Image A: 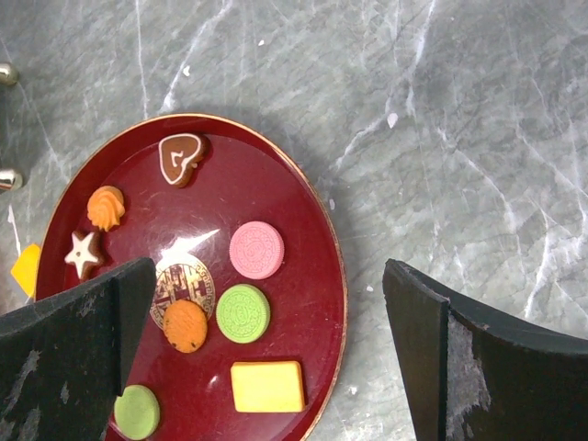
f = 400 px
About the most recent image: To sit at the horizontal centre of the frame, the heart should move right.
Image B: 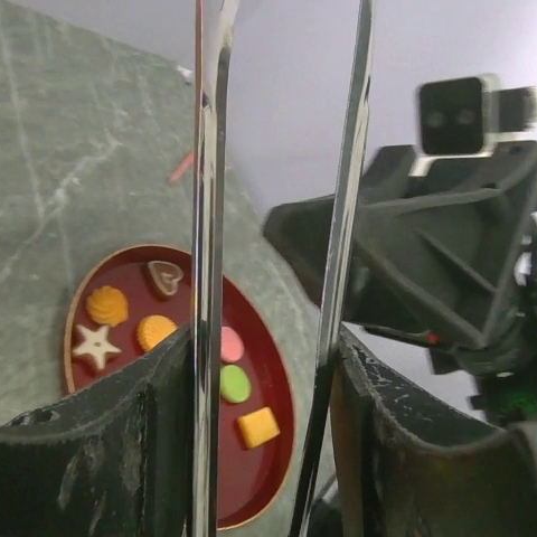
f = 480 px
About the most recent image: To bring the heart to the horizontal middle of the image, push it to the right.
